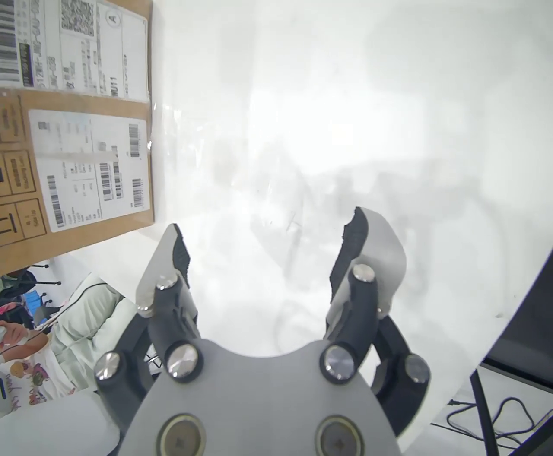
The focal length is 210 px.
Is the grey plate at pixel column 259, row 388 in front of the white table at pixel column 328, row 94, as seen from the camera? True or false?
true

